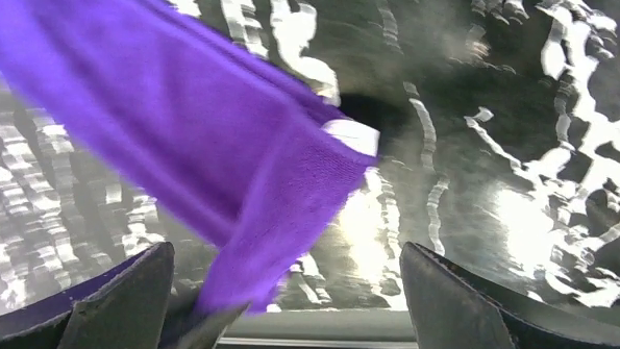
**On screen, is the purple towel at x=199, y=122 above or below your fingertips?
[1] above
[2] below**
1

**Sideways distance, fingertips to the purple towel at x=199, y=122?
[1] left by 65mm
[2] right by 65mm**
1

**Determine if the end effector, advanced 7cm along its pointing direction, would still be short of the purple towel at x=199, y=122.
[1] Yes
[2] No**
1

